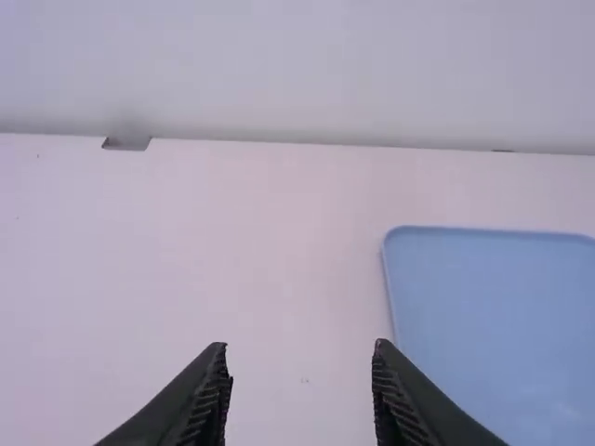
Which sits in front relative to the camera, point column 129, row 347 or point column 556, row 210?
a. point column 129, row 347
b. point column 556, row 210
a
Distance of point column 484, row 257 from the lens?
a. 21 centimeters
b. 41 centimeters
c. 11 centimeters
b
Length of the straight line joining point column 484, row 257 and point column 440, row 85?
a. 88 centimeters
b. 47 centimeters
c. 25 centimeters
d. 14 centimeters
c
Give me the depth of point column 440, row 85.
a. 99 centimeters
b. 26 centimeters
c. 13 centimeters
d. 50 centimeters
d
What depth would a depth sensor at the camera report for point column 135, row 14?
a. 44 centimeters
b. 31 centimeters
a
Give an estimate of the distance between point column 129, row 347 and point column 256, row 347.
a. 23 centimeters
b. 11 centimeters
b
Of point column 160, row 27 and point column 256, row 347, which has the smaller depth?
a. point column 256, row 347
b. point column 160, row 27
a
